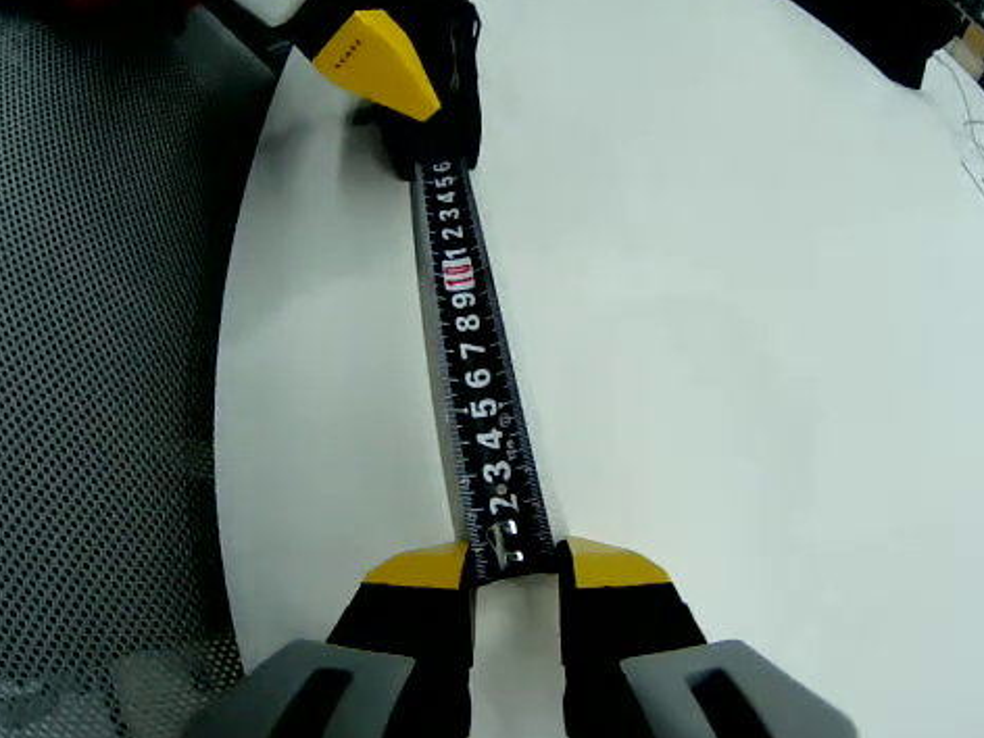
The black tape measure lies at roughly 0.13 meters from the camera.
